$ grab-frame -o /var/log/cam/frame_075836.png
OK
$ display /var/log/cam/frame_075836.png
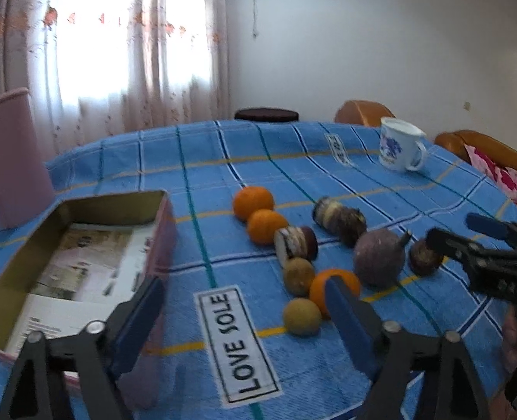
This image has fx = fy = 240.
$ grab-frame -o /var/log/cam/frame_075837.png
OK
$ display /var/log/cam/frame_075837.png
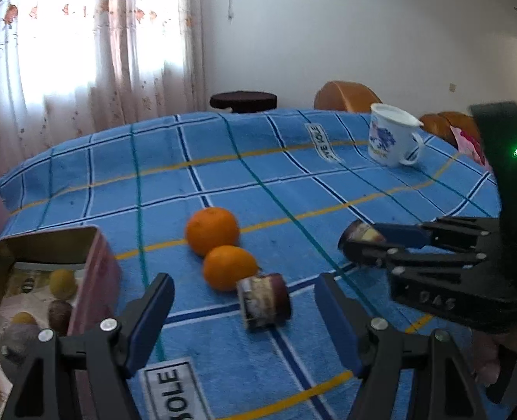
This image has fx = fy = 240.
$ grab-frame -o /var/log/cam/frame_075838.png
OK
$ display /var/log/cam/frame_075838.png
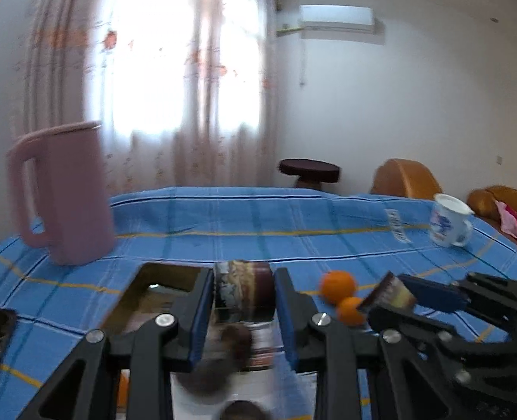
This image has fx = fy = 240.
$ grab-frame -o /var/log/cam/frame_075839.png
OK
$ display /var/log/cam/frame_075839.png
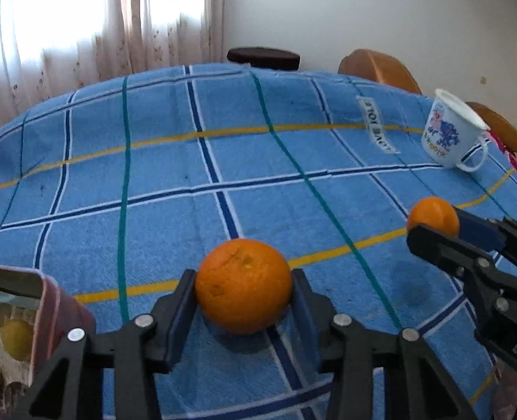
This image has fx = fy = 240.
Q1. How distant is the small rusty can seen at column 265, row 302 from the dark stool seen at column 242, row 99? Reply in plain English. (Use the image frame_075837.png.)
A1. The direct distance between the dark stool seen at column 242, row 99 and the small rusty can seen at column 265, row 302 works out to 1.986 m.

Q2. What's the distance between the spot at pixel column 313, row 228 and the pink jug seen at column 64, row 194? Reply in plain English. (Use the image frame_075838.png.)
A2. In the real scene, the spot at pixel column 313, row 228 and the pink jug seen at column 64, row 194 are separated by 0.426 m, point to point.

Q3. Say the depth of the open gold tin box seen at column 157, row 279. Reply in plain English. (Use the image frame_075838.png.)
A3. Looking through the camera, the open gold tin box seen at column 157, row 279 is about 0.256 m away.

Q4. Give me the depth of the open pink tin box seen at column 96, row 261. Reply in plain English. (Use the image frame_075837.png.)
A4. Relative to the camera, the open pink tin box seen at column 96, row 261 sits at a depth of 0.137 m.

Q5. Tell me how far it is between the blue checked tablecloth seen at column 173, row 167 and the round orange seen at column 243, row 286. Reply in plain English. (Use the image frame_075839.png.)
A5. The Euclidean distance from the blue checked tablecloth seen at column 173, row 167 to the round orange seen at column 243, row 286 measures 0.144 m.

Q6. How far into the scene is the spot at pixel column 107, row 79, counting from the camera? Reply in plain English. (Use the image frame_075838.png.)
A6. The spot at pixel column 107, row 79 appears at a camera distance of 0.750 m.

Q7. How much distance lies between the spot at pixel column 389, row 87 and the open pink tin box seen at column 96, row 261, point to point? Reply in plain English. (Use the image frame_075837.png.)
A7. The distance separating the spot at pixel column 389, row 87 and the open pink tin box seen at column 96, row 261 is roughly 2.769 m.

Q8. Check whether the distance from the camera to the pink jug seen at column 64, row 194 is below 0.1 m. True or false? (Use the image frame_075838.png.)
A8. False.

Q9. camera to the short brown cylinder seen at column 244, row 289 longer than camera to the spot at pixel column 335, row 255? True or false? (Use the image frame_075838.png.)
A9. False.

